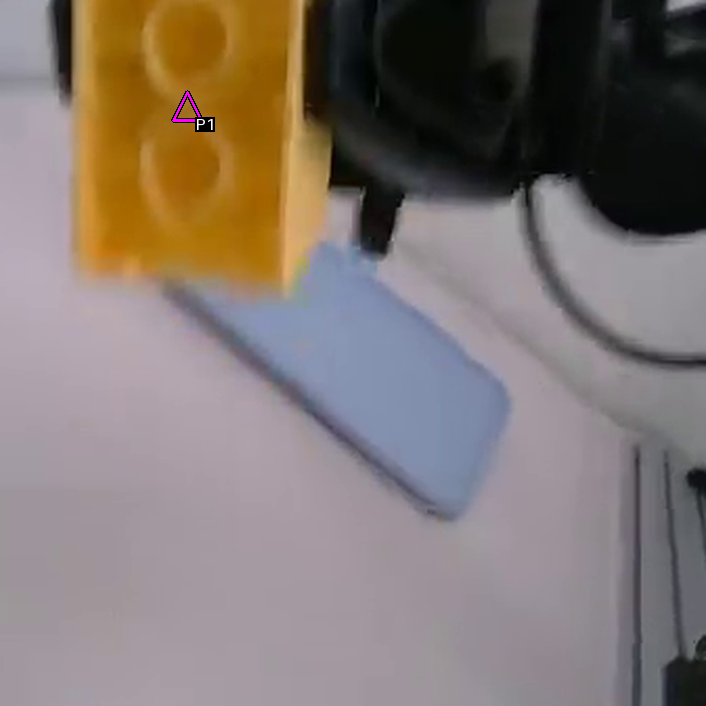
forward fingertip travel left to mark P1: 4.6 cm
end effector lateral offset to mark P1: 1.3 cm to the left
